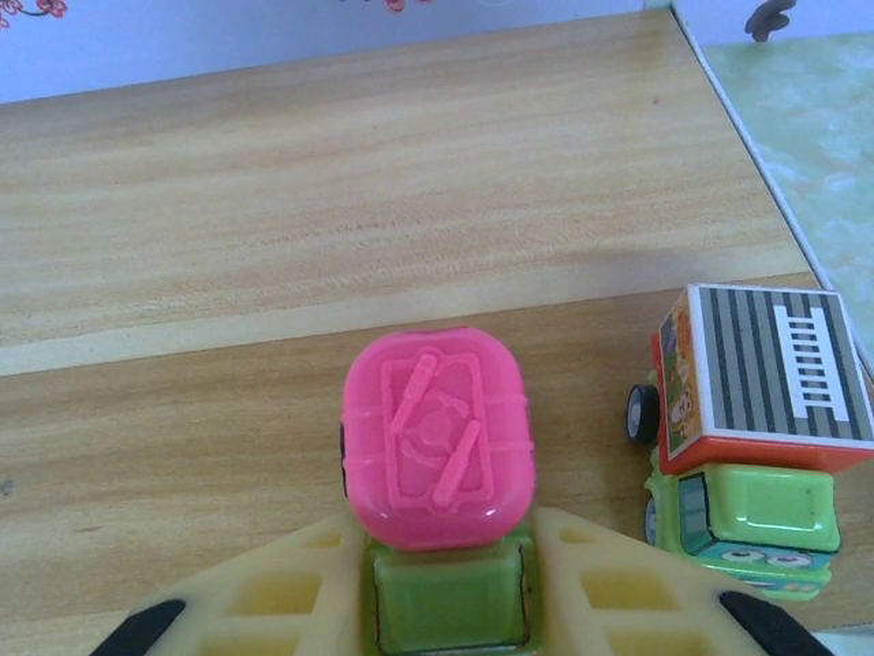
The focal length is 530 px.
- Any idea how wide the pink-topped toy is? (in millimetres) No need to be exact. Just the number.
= 24
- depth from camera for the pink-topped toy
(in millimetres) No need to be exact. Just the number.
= 68
